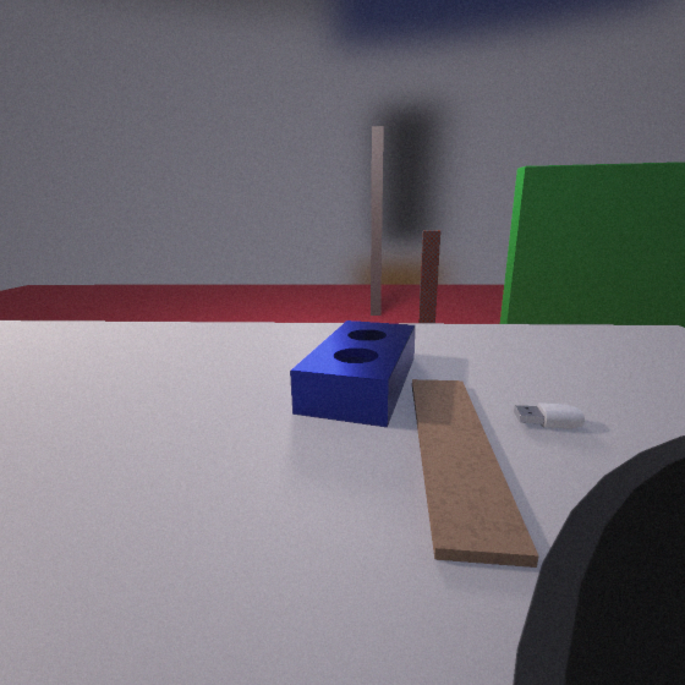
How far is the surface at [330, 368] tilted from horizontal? about 2 deg
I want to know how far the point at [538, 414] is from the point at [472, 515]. about 0.09m
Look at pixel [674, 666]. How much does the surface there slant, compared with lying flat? about 66 deg
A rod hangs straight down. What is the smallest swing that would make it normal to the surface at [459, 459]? about 0 deg
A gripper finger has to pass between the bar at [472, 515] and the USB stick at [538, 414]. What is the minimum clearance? about 0.02m
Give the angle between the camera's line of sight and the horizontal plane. about 18 deg
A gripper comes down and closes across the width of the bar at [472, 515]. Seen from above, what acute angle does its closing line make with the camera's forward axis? about 84 deg
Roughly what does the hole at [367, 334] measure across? about 0.03m
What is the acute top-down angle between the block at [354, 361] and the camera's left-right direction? about 73 deg
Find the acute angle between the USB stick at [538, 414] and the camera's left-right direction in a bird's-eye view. about 8 deg
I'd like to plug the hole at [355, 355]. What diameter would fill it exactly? about 0.03m
